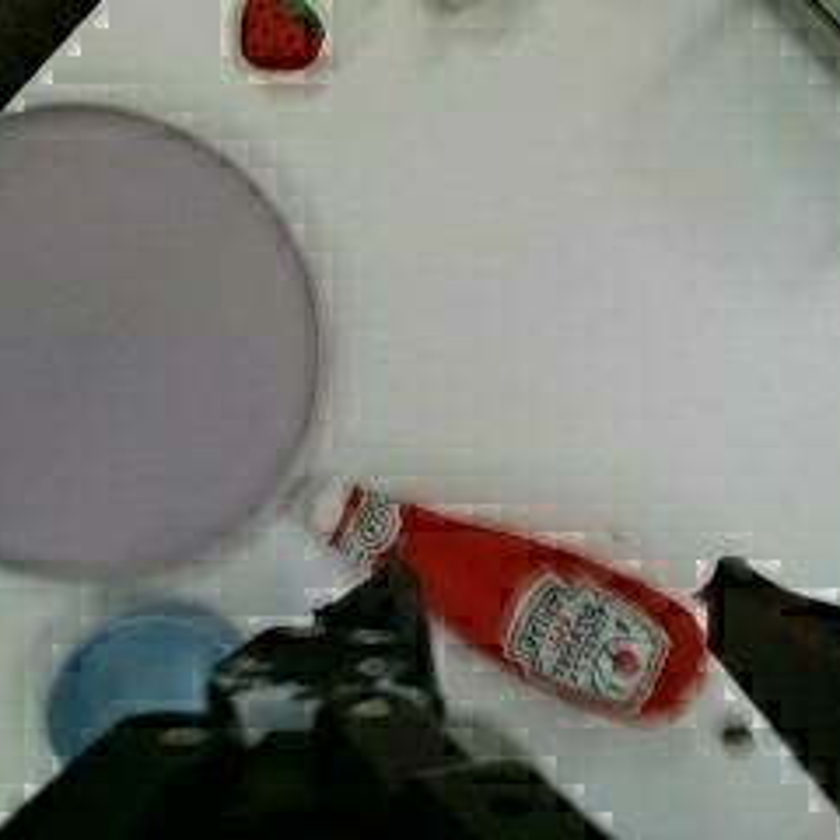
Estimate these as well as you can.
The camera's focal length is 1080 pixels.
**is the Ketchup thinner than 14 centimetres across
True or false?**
True.

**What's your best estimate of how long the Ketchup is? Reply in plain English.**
It measures roughly 21.5 centimetres.

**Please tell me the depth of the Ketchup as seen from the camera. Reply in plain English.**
53.7 centimetres, roughly.

